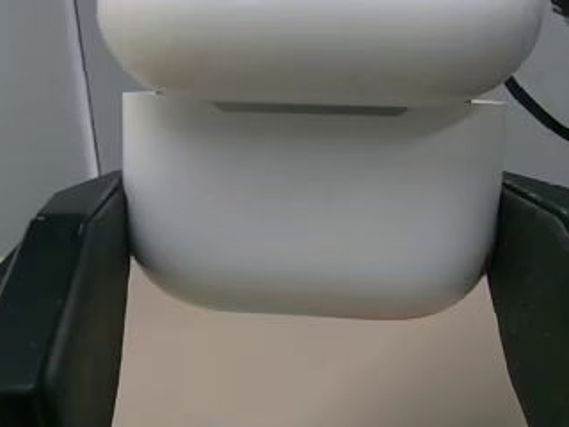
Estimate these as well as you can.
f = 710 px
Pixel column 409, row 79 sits 78 mm from the camera.
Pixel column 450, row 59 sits 75 mm from the camera.
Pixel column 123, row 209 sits 94 mm from the camera.
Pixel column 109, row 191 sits 91 mm from the camera.
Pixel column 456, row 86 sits 78 mm from the camera.
